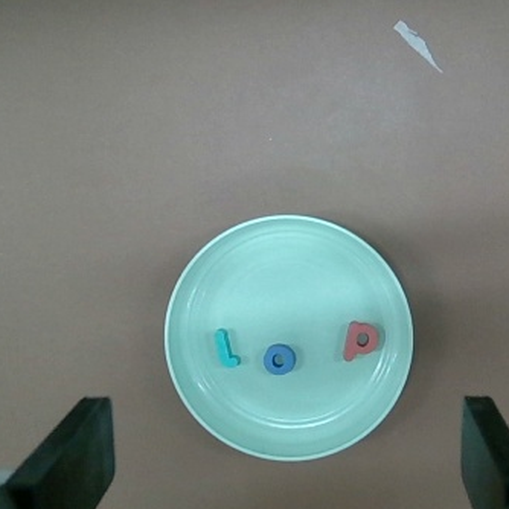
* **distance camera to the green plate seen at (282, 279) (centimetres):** 49
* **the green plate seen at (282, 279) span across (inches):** 8
